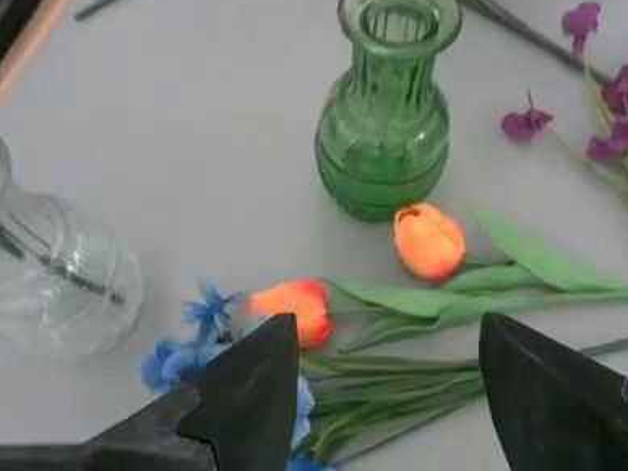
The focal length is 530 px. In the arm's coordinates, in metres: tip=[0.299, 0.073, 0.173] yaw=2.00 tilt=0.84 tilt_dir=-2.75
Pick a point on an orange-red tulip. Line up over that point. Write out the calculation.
Orange-red tulip: at (427, 233)
Spot straight below the gripper: (350, 453)
Offset right in the picture: about 0.040 m
Offset up in the picture: about 0.105 m
Picture right, in the arm's axes = (cos(yaw), sin(yaw)) = (cos(2.00), sin(2.00)) = (-0.416, 0.909)
Picture up, in the arm's axes = (-sin(yaw), cos(yaw)) = (-0.909, -0.416)
Move = offset right * picture right + offset up * picture up = 0.040 * (-0.416, 0.909) + 0.105 * (-0.909, -0.416) = (-0.112, -0.007) m
Goal = tip + move = (0.299, 0.073) + (-0.112, -0.007) = (0.187, 0.066) m
Length of the move = sqrt((-0.112)^2 + (-0.007)^2) = 0.112 m
Lined up before moving (within 0.02 m)? 0.112 >= 0.02, so no
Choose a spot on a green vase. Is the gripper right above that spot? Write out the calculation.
Green vase: at (380, 138)
Spot straight below the gripper: (350, 453)
Offset right in the picture: about 0.012 m
Offset up in the picture: about 0.128 m
Picture right, in the arm's axes = (cos(yaw), sin(yaw)) = (cos(2.00), sin(2.00)) = (-0.416, 0.909)
Picture up, in the arm's axes = (-sin(yaw), cos(yaw)) = (-0.909, -0.416)
Move = offset right * picture right + offset up * picture up = 0.012 * (-0.416, 0.909) + 0.128 * (-0.909, -0.416) = (-0.121, -0.042) m
Goal = tip + move = (0.299, 0.073) + (-0.121, -0.042) = (0.178, 0.031) m
Length of the move = sqrt((-0.121)^2 + (-0.042)^2) = 0.128 m
Lined up (within 0.02 m)? 0.128 >= 0.02, so no
